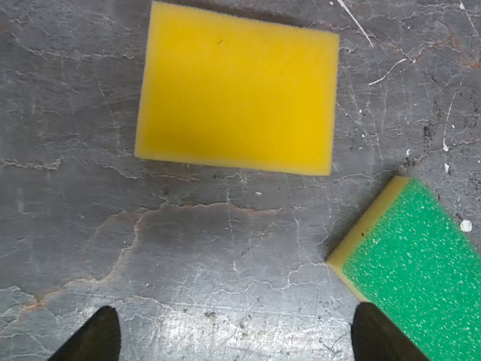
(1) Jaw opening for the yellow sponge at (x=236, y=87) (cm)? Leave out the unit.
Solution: 9.7
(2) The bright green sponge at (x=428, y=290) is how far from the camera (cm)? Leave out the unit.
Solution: 17.7
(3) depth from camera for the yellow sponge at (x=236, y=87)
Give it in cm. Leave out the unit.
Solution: 15.4
